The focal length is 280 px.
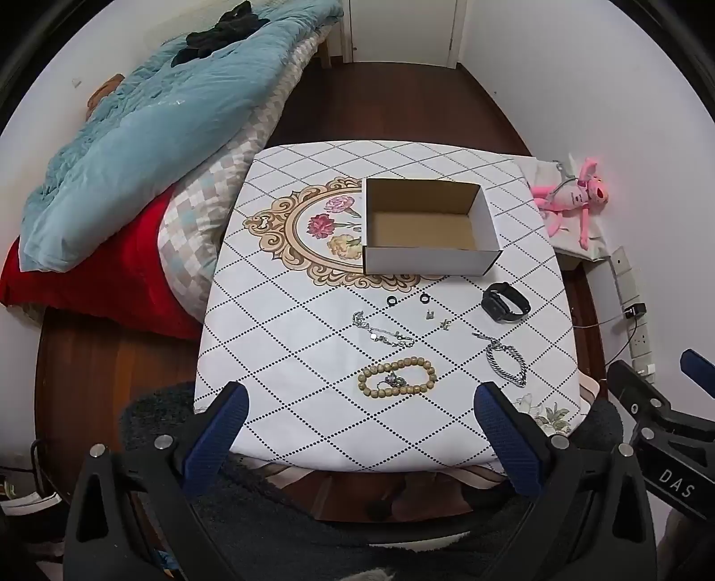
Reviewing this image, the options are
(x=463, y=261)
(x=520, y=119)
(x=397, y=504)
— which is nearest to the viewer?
(x=463, y=261)

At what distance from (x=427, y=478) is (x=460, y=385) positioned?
0.362 m

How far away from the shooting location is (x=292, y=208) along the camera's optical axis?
428 millimetres

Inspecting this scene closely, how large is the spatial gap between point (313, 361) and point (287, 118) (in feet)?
4.795

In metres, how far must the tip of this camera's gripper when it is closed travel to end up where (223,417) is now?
0.068

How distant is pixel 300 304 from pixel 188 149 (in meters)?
0.381

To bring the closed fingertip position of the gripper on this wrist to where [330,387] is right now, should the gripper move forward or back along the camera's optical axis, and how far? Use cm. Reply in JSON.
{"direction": "forward", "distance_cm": 19.4}

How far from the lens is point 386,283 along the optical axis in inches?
14.73

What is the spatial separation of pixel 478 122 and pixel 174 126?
5.051ft

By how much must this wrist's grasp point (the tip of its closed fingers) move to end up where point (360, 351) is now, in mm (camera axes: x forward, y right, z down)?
(211, 2, 25)

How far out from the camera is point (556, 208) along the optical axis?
731mm

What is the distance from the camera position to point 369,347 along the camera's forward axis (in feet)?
1.125

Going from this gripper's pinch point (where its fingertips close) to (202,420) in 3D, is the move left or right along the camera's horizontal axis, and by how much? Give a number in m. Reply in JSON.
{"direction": "left", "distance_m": 0.054}

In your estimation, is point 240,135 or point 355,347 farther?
point 240,135

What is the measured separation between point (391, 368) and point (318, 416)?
4.22 inches

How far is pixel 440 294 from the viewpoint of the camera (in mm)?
367

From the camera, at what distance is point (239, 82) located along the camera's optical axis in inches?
17.05

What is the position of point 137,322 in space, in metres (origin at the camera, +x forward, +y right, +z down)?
(0.550, -0.588, 0.051)

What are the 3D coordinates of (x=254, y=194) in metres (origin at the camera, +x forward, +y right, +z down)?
(0.444, -0.190, -0.198)

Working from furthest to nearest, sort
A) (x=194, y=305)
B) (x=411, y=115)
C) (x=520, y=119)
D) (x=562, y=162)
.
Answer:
1. (x=411, y=115)
2. (x=520, y=119)
3. (x=562, y=162)
4. (x=194, y=305)

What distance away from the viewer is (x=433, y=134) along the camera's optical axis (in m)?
1.160

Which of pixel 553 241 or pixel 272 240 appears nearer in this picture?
pixel 272 240

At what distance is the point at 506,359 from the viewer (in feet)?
1.082

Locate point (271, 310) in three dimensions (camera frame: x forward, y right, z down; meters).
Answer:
(0.363, -0.121, 0.010)

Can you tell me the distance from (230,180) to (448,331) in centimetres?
49.5

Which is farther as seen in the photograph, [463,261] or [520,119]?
[520,119]

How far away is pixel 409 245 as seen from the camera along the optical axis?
1.286 feet
